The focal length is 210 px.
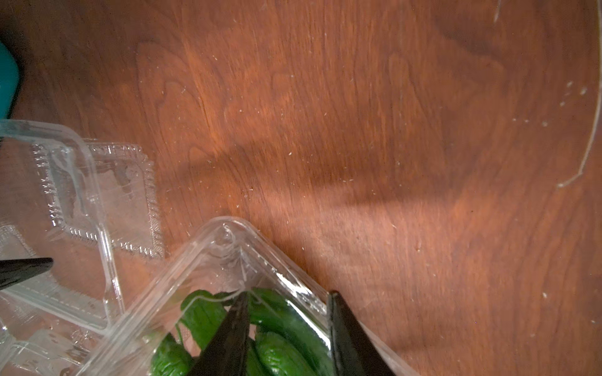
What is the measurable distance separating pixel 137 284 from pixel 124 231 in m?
0.054

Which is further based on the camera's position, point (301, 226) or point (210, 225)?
point (210, 225)

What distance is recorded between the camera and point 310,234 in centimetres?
14.4

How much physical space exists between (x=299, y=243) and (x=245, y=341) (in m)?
0.071

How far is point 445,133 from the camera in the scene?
109 mm

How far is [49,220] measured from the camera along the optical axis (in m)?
0.218

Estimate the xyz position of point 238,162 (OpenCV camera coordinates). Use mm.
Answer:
(-38, -15, 144)

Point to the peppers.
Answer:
(283, 329)

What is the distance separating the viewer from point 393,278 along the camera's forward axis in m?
0.137

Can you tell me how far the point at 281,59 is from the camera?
4.75 inches

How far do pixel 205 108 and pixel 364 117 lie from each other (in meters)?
0.102

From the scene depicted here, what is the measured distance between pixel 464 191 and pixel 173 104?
0.613 feet

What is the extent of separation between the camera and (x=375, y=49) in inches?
4.23

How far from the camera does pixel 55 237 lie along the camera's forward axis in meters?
0.224

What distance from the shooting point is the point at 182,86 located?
0.141 metres

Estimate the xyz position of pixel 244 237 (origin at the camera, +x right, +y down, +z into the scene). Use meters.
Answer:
(-0.037, 0.036, 0.158)

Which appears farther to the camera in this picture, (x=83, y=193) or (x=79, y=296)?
(x=79, y=296)
